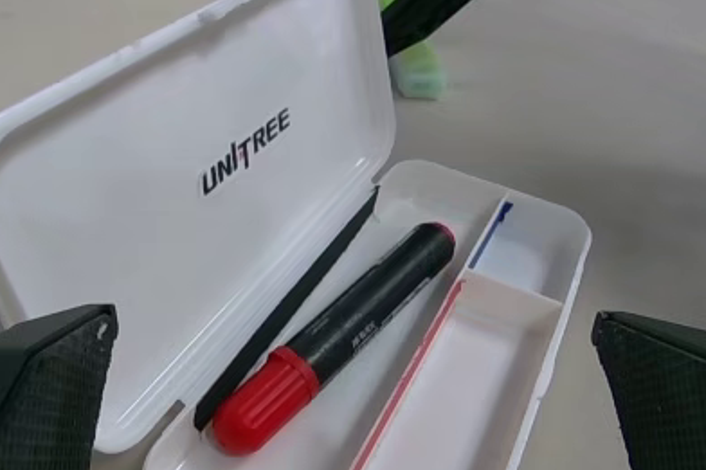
How wide is the red marker seen at column 298, row 370, so I know how far to open the claw? Around 1.4 cm across.
how far is the green highlighter seen at column 416, row 72 from the red marker seen at column 298, row 370 in real life Straight line: 20.4 cm.
Does the green highlighter seen at column 416, row 72 or the case seen at column 170, row 184 sit farther from the camera? That's the green highlighter.
